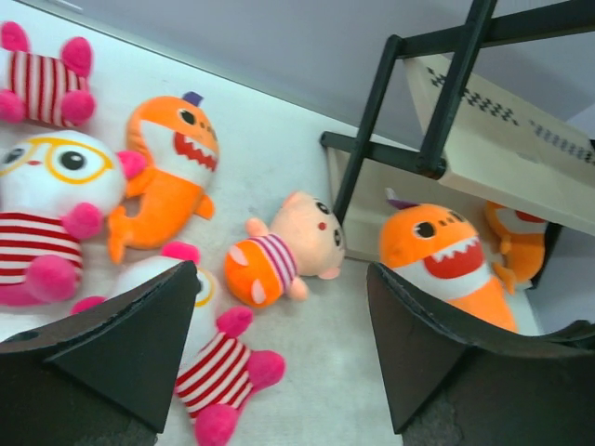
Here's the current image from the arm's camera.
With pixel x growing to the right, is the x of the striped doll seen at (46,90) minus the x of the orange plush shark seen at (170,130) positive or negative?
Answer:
negative
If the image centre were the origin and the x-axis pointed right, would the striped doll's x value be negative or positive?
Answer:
negative
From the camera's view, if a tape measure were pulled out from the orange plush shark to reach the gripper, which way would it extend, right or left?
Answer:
right
